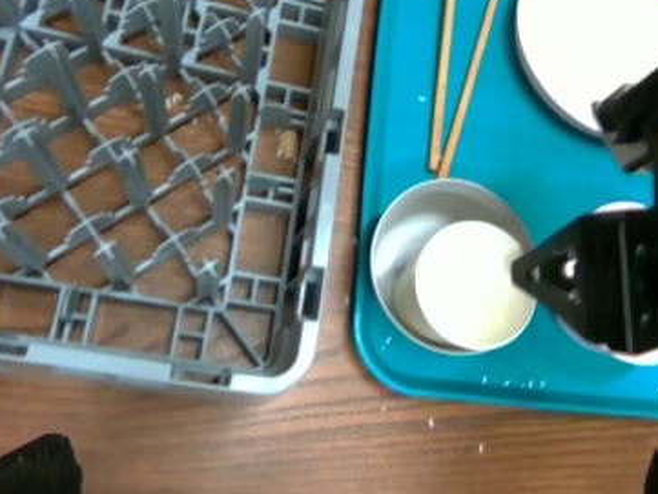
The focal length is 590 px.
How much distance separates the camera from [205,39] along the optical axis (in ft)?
1.384

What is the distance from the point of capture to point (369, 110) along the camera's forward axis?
45.9cm

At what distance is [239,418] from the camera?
1.279 feet

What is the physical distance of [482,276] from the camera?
34.9cm

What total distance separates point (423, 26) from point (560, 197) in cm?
18.0

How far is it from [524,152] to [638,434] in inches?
9.46

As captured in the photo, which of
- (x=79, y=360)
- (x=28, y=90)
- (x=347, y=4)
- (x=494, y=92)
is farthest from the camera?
(x=494, y=92)

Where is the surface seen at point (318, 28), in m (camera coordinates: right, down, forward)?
(-0.008, -0.164, 0.449)

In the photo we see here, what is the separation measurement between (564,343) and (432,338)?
6.04 inches

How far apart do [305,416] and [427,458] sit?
3.59 inches

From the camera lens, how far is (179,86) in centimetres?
43.1

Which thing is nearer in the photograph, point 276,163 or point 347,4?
point 347,4

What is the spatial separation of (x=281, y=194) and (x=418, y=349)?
0.479ft

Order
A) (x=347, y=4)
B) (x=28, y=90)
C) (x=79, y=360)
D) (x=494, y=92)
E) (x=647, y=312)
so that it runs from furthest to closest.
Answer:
1. (x=494, y=92)
2. (x=28, y=90)
3. (x=347, y=4)
4. (x=79, y=360)
5. (x=647, y=312)

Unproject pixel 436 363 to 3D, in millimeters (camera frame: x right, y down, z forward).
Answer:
(77, 84, 420)

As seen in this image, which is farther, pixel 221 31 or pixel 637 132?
pixel 221 31

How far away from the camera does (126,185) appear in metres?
0.367

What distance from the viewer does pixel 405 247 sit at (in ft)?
1.404

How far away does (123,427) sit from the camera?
0.376 m

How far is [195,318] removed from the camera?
388 millimetres

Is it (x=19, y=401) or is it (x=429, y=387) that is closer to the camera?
(x=19, y=401)

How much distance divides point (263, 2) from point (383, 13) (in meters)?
0.104

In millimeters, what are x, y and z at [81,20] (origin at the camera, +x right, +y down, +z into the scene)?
(-159, -146, 393)
